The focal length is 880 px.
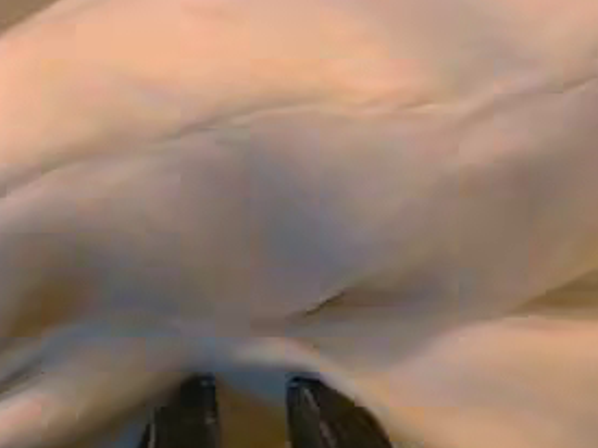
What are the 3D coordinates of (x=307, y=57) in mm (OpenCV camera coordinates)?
(1, -18, 102)

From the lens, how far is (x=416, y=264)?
10.3 cm

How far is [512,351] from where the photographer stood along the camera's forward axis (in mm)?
111

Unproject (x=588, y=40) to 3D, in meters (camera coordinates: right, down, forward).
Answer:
(0.034, -0.021, 0.112)

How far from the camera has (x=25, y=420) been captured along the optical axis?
87 mm

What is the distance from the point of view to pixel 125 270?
0.299ft

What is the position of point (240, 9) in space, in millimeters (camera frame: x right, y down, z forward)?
(-7, -25, 106)

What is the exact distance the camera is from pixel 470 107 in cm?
10.3

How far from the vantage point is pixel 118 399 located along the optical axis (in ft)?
0.30

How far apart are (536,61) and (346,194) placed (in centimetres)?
2.9

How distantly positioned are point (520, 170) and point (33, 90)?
2.15 inches

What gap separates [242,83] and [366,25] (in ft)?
0.06

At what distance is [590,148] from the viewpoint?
10.8 centimetres

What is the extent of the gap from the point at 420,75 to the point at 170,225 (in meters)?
0.03

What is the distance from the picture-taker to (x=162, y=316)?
0.311 ft

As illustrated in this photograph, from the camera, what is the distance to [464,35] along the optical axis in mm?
109
